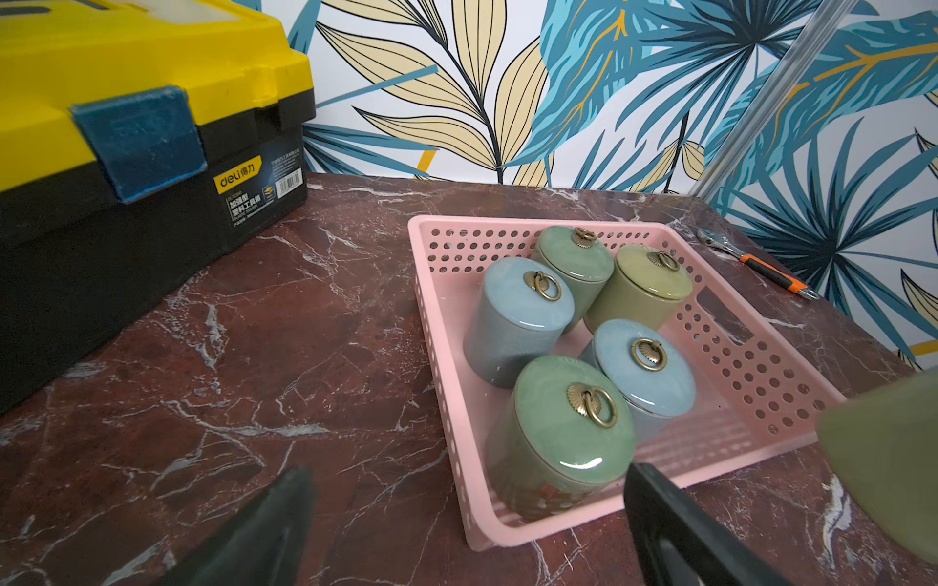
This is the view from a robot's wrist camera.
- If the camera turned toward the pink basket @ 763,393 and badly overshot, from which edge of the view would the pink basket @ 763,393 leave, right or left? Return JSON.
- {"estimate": "left"}
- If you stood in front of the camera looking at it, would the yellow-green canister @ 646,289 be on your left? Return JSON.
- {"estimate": "yes"}
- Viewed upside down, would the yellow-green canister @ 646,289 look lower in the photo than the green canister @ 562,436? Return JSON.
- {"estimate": "yes"}
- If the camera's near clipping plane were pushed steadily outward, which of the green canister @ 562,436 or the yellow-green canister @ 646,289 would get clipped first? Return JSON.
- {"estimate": "the green canister"}
